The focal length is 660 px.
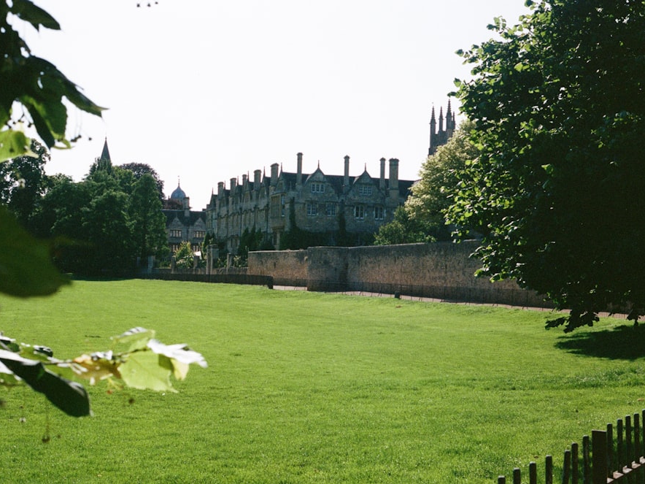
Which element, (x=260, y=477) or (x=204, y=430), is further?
(x=204, y=430)

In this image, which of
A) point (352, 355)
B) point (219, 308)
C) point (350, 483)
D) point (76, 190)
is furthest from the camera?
point (76, 190)

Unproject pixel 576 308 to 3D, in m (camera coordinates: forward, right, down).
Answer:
(10.77, 4.15, 1.09)

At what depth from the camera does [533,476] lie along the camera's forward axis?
13.9ft

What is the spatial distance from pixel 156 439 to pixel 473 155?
41379 millimetres

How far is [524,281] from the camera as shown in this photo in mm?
11588

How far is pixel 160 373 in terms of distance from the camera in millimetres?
1140

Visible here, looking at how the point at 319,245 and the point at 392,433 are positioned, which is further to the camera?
the point at 319,245

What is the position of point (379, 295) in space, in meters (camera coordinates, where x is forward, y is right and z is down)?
(46.33, 3.96, 3.72)

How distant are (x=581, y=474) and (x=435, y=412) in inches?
130

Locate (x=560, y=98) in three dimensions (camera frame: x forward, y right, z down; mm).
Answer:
(12094, 4374, -2639)

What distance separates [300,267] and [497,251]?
4764cm

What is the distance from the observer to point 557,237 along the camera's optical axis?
397 inches

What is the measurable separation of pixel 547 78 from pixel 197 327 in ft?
60.4

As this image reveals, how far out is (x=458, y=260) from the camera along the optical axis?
4163 cm

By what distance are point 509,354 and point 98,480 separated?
46.6 feet

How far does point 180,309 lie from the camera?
3564 cm

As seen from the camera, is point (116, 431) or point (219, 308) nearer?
point (116, 431)

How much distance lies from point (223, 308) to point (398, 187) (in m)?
44.0

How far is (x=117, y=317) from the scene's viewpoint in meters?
28.6

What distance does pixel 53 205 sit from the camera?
235ft

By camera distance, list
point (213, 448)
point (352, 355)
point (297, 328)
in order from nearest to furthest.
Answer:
1. point (213, 448)
2. point (352, 355)
3. point (297, 328)

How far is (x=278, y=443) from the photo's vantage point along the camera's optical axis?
9477mm
